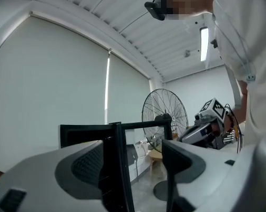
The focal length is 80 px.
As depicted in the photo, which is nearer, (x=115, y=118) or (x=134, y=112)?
(x=115, y=118)

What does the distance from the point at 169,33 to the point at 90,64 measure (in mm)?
1898

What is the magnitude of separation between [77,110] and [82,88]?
33.0 centimetres

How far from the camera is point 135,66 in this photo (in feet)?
6.720

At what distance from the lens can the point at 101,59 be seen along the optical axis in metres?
1.325

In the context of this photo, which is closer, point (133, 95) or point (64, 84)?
point (64, 84)

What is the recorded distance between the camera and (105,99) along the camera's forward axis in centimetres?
127.5

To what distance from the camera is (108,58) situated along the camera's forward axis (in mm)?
1465

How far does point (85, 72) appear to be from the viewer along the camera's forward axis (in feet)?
3.505

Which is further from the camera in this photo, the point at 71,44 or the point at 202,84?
the point at 202,84

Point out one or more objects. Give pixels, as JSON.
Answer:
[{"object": "fridge", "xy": [87, 134]}]

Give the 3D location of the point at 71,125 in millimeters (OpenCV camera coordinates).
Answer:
(-326, 108, 356)

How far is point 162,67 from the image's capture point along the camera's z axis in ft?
8.511

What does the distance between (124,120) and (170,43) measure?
7.471 ft

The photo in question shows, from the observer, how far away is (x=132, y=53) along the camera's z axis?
1783 mm

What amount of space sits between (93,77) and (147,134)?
3.827 feet

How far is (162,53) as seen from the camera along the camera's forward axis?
6.546ft

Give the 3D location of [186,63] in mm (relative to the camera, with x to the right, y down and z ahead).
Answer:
(1936, -1522, 2299)
